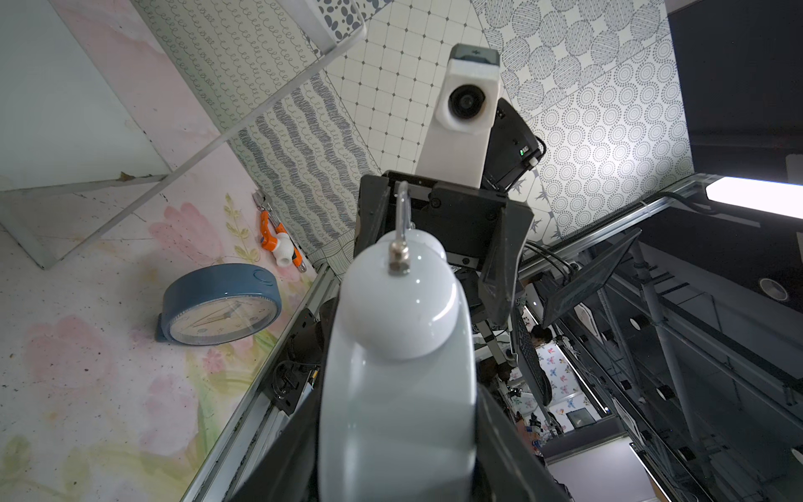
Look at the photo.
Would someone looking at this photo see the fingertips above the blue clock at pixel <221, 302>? No.
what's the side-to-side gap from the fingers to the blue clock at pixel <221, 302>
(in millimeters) 189 mm to the left.
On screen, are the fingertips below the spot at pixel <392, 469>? No.
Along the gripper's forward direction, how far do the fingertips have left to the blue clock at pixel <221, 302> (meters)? 0.185 m.
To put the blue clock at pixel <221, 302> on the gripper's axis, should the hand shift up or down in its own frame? Down.
